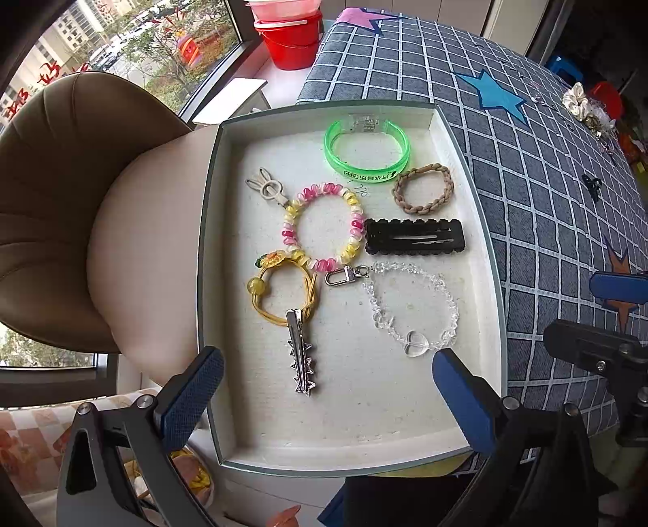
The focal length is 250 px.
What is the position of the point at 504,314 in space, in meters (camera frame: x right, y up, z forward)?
(0.123, -0.026, 0.141)

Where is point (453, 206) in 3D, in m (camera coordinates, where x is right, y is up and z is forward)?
(0.110, 0.061, 0.191)

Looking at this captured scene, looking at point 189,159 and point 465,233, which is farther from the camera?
point 189,159

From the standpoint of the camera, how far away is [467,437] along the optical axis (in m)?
0.065

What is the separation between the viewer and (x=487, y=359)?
0.158 m

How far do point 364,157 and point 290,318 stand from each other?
5.99 inches

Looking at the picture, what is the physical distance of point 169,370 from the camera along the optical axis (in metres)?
0.302

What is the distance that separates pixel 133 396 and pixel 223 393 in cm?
63.0

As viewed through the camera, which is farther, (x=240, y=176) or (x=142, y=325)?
(x=142, y=325)

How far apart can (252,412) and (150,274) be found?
0.304 metres

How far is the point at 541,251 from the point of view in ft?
0.593

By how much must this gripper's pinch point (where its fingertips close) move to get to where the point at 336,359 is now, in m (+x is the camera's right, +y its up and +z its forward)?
(0.007, -0.025, 0.043)

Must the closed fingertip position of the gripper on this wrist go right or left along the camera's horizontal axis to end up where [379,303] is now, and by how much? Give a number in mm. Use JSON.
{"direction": "right", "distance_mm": 39}

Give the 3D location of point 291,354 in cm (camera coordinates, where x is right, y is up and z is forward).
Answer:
(-2.6, -5.6, 17.5)

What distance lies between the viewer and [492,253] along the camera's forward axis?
150 mm

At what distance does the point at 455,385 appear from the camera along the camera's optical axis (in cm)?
8.1

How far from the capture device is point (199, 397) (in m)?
0.081

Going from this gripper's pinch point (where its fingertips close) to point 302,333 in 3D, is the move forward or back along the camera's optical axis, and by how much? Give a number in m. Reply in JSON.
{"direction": "forward", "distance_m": 0.048}

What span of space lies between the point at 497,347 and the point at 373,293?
0.103m

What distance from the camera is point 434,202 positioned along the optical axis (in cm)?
18.6

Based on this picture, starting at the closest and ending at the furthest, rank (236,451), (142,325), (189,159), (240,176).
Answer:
(236,451)
(240,176)
(142,325)
(189,159)

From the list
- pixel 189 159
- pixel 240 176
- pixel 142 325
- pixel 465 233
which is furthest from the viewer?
pixel 189 159

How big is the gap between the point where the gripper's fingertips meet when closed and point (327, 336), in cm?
4.7

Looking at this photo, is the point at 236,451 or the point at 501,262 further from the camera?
the point at 501,262

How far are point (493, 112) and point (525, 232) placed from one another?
6.85 inches

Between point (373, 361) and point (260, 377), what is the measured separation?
0.086 metres

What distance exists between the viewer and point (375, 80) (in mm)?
233
